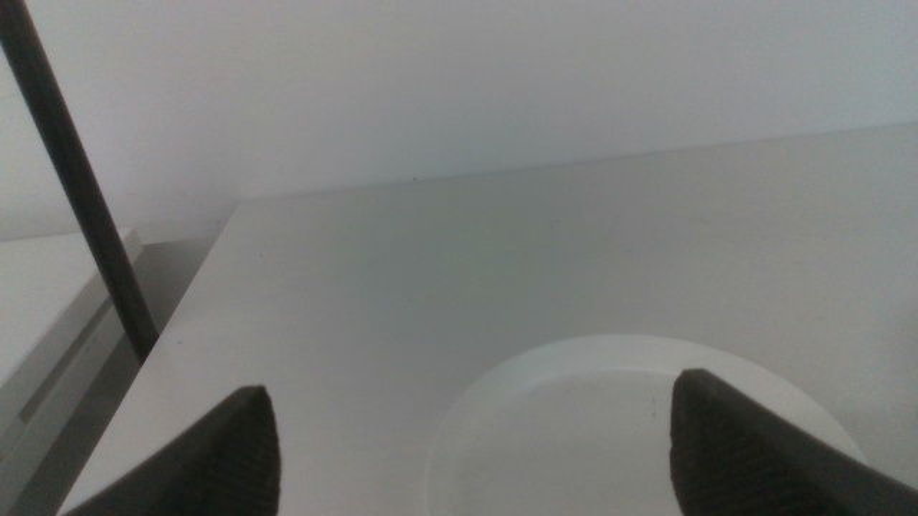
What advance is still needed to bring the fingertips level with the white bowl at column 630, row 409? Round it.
18cm
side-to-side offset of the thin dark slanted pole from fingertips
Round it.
24cm left
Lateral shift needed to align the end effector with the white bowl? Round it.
8cm right
